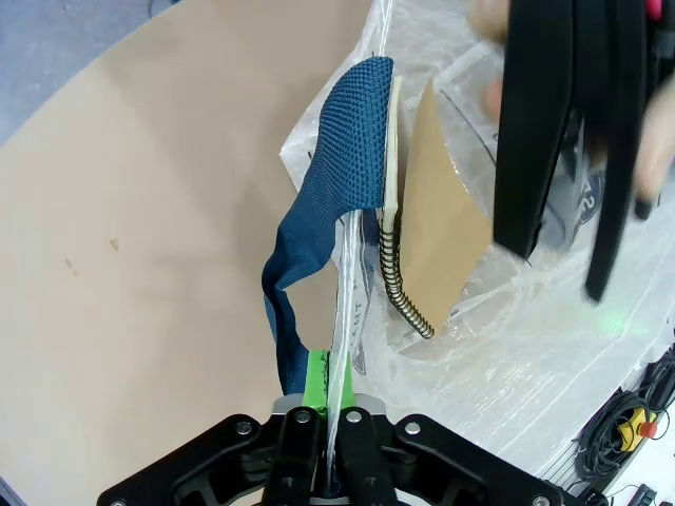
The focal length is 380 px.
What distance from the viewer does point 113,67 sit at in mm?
324

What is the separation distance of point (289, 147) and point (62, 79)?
1324mm

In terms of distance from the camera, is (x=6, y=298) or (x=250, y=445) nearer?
(x=250, y=445)

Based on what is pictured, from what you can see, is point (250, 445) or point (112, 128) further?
point (112, 128)

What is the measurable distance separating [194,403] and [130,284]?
0.138 m

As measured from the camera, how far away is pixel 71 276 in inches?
12.88

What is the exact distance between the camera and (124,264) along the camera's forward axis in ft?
1.114

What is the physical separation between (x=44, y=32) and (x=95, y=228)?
1.466m

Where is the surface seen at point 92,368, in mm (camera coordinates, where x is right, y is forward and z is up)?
(-258, 334, -116)

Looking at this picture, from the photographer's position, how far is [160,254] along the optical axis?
0.347 meters

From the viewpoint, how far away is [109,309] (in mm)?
337

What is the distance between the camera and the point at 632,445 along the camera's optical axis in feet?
1.771

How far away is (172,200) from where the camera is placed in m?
0.347

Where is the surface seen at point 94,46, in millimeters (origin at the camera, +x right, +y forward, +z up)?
(-916, 1075, 798)

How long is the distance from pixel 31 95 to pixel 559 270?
5.574ft

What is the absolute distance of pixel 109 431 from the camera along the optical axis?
339 millimetres

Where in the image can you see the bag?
(527, 358)

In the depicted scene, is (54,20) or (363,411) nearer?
(363,411)
